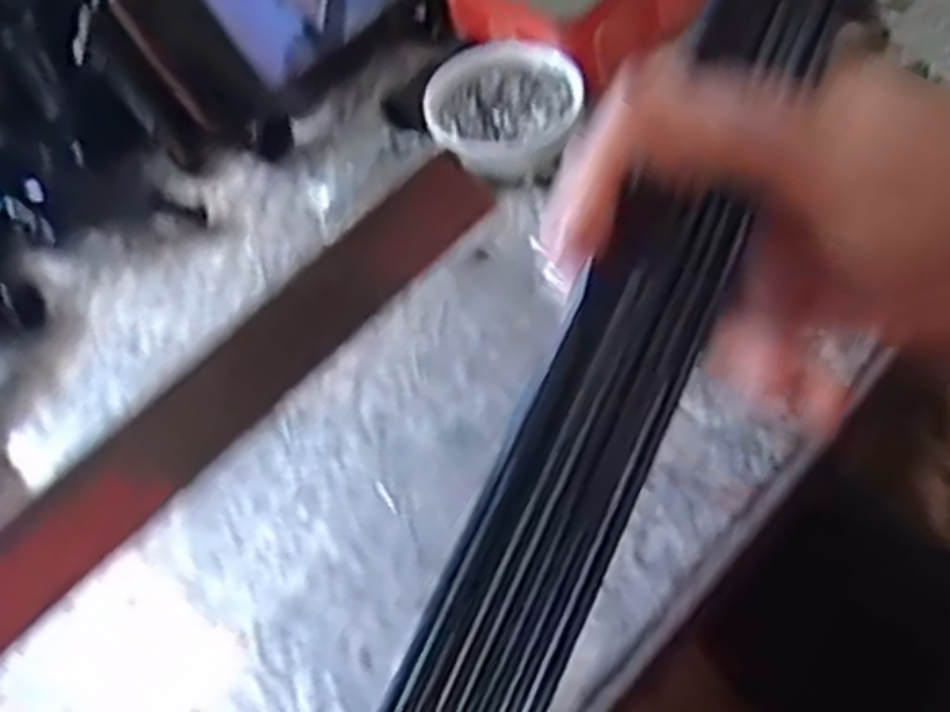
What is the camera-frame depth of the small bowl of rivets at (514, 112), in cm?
46.9
